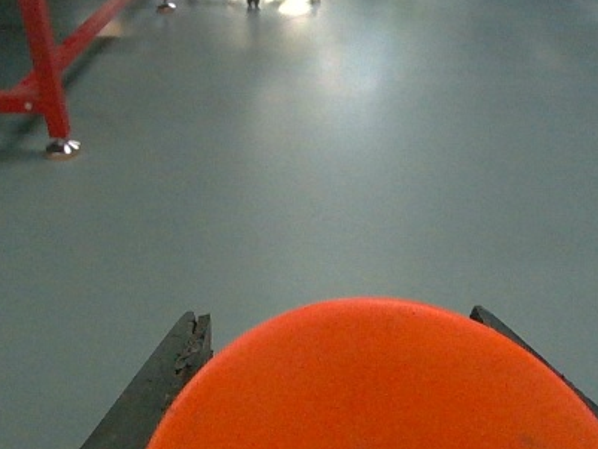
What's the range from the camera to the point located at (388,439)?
65 millimetres.
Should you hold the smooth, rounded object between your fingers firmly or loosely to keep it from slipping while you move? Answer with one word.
Firmly
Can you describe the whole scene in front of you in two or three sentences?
A smooth, rounded orange object fills the bottom of my view, with a dark gripper finger on either side of it. Beyond it is a grey-green floor with light reflecting off it. At the upper left, part of a red frame stands on a shiny metal foot.
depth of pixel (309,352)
68 millimetres.
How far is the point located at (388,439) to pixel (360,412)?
4 millimetres.
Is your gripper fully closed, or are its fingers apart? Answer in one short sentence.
My gripper's fingers are apart, with an object between them.
